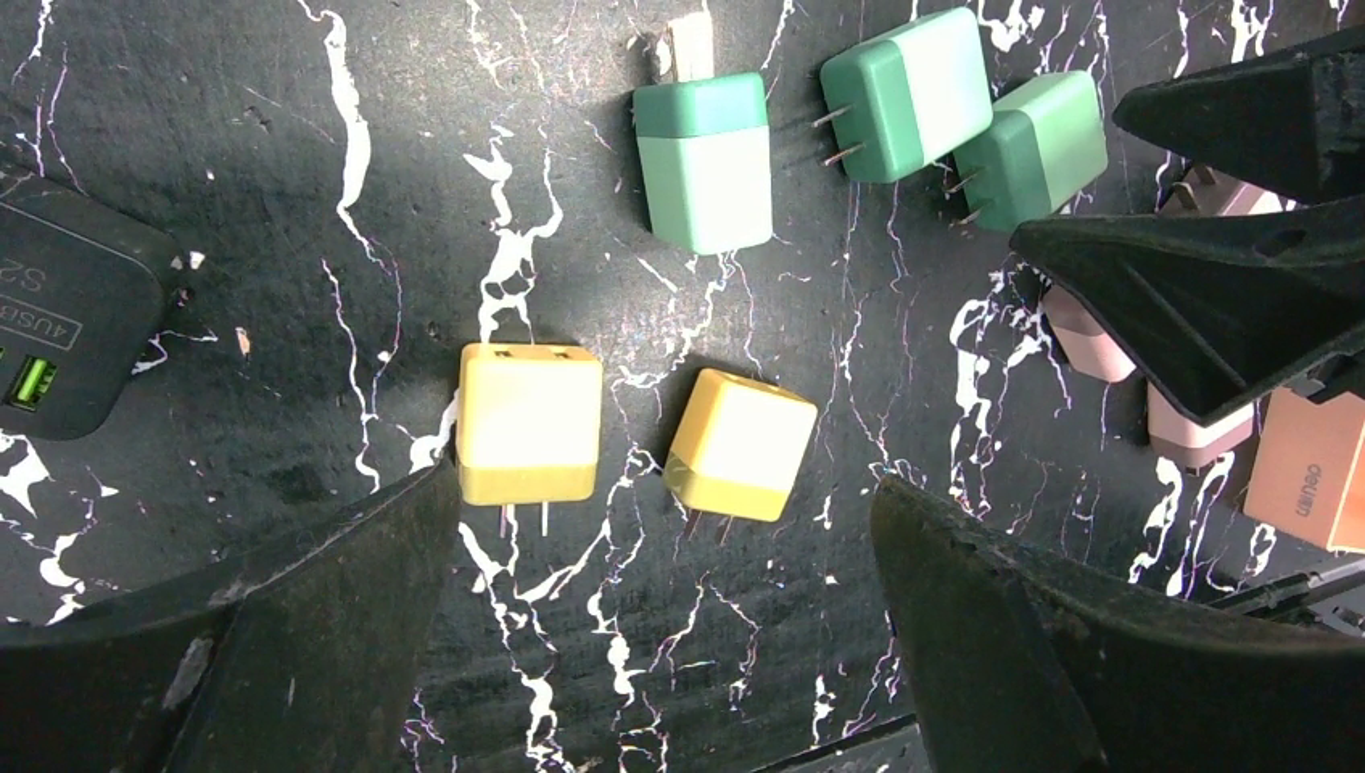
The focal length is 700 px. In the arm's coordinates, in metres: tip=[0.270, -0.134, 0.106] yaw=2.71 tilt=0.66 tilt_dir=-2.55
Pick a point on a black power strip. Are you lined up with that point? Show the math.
Black power strip: pixel (87, 269)
Spot straight below the gripper: (578, 385)
Offset right in the picture ~ -0.110 m
Offset up in the picture ~ 0.042 m
Picture right, in the arm's axes = (cos(yaw), sin(yaw)) = (cos(2.71), sin(2.71)) = (-0.908, 0.418)
Picture up, in the arm's axes = (-sin(yaw), cos(yaw)) = (-0.418, -0.908)
Move = offset right * picture right + offset up * picture up = -0.110 * (-0.908, 0.418) + 0.042 * (-0.418, -0.908) = (0.082, -0.084) m
Target = tip + move = (0.270, -0.134) + (0.082, -0.084) = (0.352, -0.218) m
Distance to move = sqrt(0.082**2 + (-0.084)**2) = 0.117 m
Lined up (within 0.02 m)? 0.117 >= 0.02, so no
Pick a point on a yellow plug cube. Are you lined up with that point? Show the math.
Yellow plug cube: pixel (528, 427)
Spot straight below the gripper: (578, 385)
Offset right in the picture ~ -0.016 m
Offset up in the picture ~ -0.011 m
Picture right, in the arm's axes = (cos(yaw), sin(yaw)) = (cos(2.71), sin(2.71)) = (-0.908, 0.418)
Picture up, in the arm's axes = (-sin(yaw), cos(yaw)) = (-0.418, -0.908)
Move = offset right * picture right + offset up * picture up = -0.016 * (-0.908, 0.418) + (-0.011) * (-0.418, -0.908) = (0.019, 0.003) m
Target = tip + move = (0.270, -0.134) + (0.019, 0.003) = (0.289, -0.131) m
Distance to move = sqrt(0.019**2 + 0.003**2) = 0.019 m
Lined up (within 0.02 m)? 0.019 < 0.02, so yes
